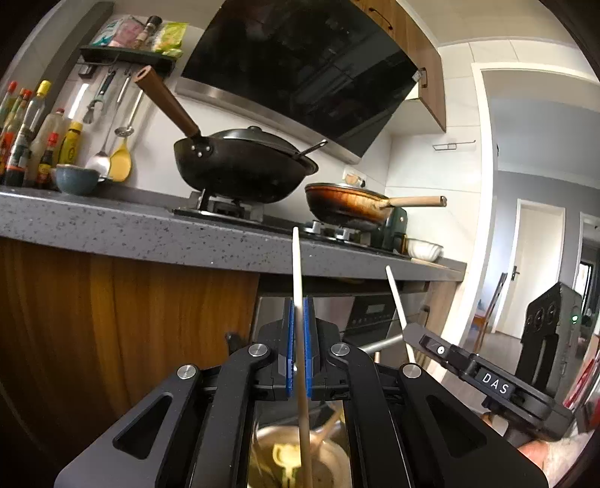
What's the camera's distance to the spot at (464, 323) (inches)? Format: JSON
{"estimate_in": 34}

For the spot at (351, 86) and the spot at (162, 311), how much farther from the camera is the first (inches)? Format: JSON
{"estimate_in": 21}

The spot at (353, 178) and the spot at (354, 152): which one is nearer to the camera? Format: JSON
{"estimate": "spot at (353, 178)"}

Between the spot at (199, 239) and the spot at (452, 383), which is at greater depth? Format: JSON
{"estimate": "spot at (452, 383)"}

